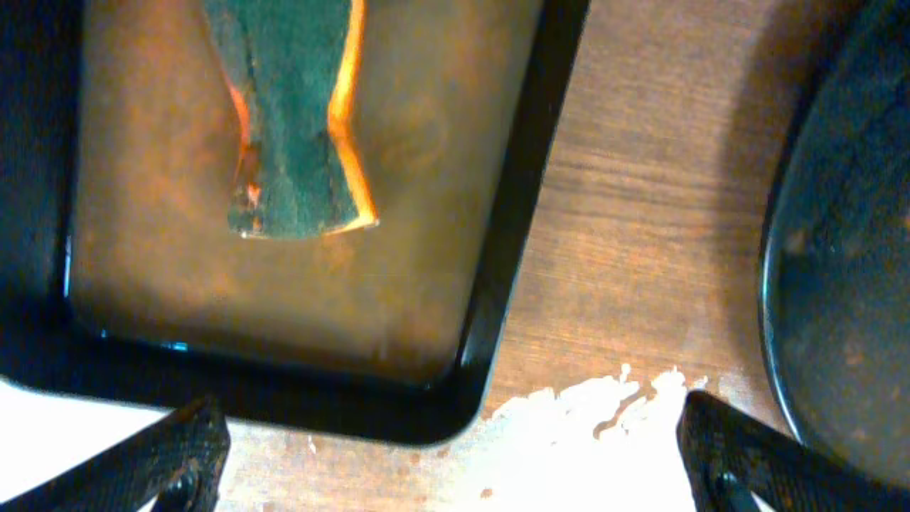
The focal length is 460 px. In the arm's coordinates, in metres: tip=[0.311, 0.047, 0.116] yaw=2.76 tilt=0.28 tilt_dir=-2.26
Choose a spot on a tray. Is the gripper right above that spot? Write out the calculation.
Tray: pixel (59, 360)
Where the gripper would land: (431, 282)
Offset right in the image ~ -0.148 m
Offset up in the image ~ -0.024 m
Image right, in the arm's axes = (cos(yaw), sin(yaw)) = (cos(2.76), sin(2.76)) = (-0.928, 0.372)
Image up, in the arm's axes = (-sin(yaw), cos(yaw)) = (-0.372, -0.928)
Move = offset right * image right + offset up * image up = -0.148 * (-0.928, 0.372) + (-0.024) * (-0.372, -0.928) = (0.146, -0.033) m
Target = tip + move = (0.311, 0.047) + (0.146, -0.033) = (0.457, 0.014) m
Distance to move = sqrt(0.146**2 + (-0.033)**2) = 0.150 m
Lined up (within 0.02 m)? 0.150 >= 0.02, so no
